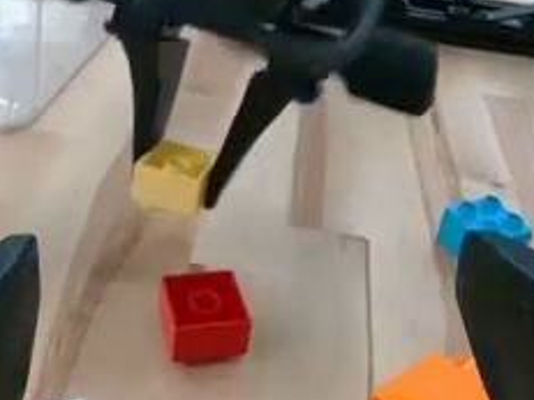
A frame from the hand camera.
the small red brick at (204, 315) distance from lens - 0.303 metres.
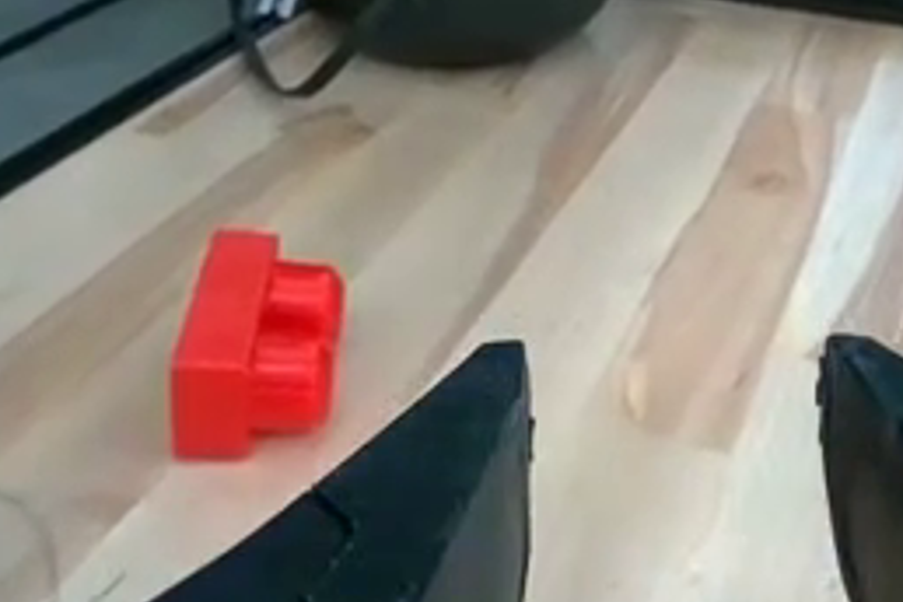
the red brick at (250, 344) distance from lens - 0.288 metres.
